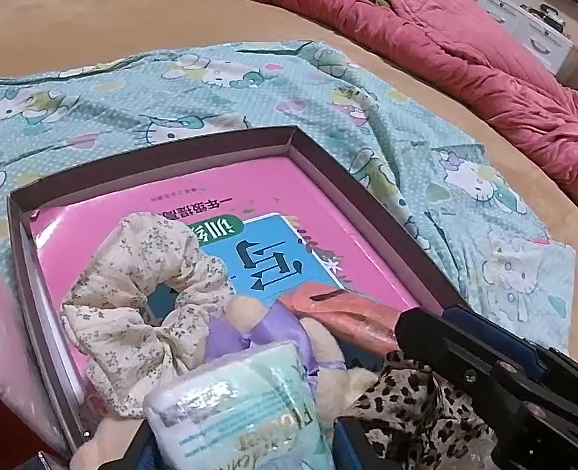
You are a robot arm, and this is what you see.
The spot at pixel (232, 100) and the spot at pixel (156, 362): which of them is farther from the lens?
the spot at pixel (232, 100)
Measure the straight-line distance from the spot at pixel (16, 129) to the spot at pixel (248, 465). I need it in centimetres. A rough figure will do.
around 37 cm
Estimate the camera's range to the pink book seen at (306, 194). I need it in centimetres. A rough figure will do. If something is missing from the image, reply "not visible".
around 29 cm
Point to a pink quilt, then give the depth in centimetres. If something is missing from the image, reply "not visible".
(442, 41), 64 cm
